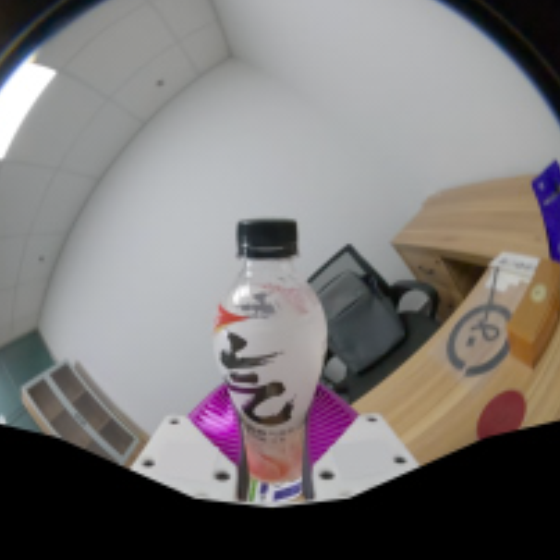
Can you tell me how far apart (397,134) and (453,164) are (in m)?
0.35

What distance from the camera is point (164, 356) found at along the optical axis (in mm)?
1664

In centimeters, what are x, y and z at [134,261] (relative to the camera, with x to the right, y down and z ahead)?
(-107.0, -14.1, 155.7)

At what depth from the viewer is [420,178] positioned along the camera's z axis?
1165mm

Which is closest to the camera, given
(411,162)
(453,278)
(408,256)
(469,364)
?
(469,364)

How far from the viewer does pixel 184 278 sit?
156.2 cm

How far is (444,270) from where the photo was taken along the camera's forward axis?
0.77m

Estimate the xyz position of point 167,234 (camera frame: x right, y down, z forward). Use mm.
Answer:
(-765, -319, 1518)

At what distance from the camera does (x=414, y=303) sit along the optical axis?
1.55 m

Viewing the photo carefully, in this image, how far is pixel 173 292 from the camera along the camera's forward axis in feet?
5.19

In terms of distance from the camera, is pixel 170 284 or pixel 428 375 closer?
pixel 428 375

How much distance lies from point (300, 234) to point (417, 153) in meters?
0.87

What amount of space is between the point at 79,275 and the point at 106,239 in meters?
0.51

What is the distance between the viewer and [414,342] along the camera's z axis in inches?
34.54

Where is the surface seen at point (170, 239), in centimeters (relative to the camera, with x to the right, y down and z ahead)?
(-74.4, -28.0, 152.5)

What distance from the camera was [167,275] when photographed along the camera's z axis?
5.130 ft

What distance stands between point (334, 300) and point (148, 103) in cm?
187.2

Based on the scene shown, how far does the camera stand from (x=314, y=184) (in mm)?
1431

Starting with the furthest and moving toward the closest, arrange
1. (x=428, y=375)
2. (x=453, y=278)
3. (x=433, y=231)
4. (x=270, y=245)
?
(x=433, y=231) > (x=453, y=278) > (x=428, y=375) > (x=270, y=245)

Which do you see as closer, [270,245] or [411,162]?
[270,245]

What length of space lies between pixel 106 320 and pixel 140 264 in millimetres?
638

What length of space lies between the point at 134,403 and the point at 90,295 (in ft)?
3.58

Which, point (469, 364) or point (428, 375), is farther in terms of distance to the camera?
point (428, 375)
